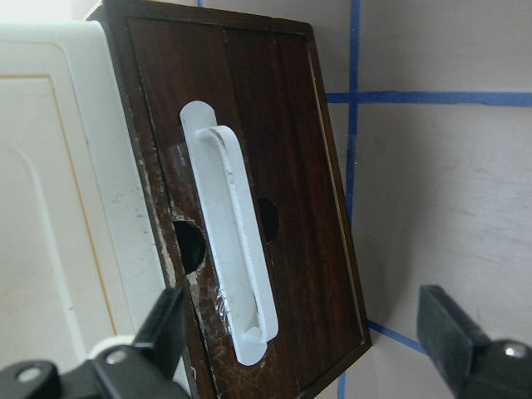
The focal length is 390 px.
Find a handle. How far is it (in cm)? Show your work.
Pixel: (229, 249)
Edges: (203, 102), (261, 358)
Apparent size = √((261 - 203)² + (358 - 102)²) = 262 px
True size ≈ 20.1 cm
Distance = focal length × true size / apparent size = 390 × 20.1 / 262 = 29.9 cm
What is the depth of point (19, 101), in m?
0.22
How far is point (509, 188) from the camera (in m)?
0.29
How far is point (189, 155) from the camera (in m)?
0.28
